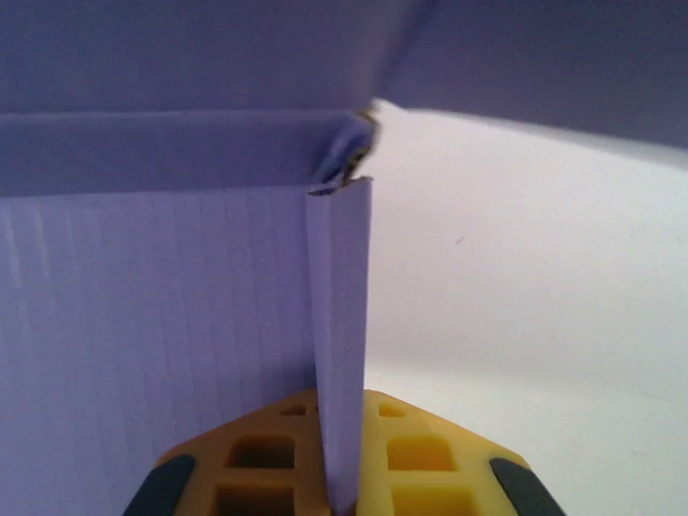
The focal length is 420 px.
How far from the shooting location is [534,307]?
27.1 cm

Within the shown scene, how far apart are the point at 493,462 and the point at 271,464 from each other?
37 mm

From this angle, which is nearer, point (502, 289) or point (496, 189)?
point (502, 289)

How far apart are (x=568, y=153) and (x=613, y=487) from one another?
229 millimetres

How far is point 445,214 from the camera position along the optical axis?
0.314 m

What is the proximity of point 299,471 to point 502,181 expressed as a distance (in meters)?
0.302

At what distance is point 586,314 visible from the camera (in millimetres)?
263

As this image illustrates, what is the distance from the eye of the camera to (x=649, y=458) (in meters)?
0.222

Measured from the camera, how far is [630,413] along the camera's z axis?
0.234 meters

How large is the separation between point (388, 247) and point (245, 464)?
0.248 m

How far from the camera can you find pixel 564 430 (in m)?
0.235

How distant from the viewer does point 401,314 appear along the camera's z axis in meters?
0.283

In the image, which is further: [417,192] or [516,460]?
[417,192]

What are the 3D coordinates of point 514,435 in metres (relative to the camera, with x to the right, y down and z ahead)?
(0.096, 0.102, 0.238)

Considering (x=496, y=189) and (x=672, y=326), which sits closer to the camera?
(x=672, y=326)

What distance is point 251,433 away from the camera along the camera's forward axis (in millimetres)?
72

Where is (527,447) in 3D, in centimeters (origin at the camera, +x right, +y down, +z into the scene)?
(10.2, 10.7, 23.4)

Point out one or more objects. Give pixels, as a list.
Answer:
- box floor (151, 323)
